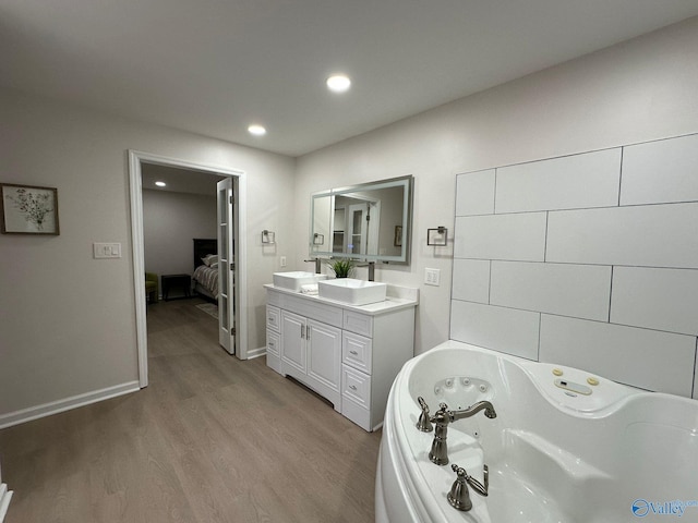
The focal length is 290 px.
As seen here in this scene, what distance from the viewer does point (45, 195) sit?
207 centimetres

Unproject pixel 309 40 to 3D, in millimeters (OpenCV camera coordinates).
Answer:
(-196, -1090, 1439)

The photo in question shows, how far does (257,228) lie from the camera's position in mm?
3182

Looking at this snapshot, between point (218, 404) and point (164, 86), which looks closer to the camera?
point (164, 86)

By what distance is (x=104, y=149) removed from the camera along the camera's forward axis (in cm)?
227

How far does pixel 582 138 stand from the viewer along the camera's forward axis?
152cm

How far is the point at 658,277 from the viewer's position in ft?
4.38

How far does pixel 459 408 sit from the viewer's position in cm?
172

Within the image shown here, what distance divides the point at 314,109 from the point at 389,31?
3.09 ft

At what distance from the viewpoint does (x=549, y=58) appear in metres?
1.53

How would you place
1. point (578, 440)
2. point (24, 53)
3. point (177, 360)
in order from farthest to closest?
point (177, 360), point (24, 53), point (578, 440)

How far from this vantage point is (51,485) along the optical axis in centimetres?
153

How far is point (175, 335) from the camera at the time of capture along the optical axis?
3.89 metres

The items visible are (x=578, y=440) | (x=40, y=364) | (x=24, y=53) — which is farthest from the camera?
(x=40, y=364)

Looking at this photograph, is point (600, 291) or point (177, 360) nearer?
point (600, 291)

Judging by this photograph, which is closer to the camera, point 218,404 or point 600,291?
point 600,291

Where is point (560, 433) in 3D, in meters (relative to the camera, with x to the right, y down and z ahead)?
(0.98, 0.80, 1.35)

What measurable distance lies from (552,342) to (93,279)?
10.6 ft

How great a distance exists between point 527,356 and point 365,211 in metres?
1.64

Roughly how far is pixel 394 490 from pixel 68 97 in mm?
3056

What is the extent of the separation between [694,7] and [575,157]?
64 cm

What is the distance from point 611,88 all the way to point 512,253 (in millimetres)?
922

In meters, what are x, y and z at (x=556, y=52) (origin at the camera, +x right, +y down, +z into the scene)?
(1.06, -1.07, 1.49)
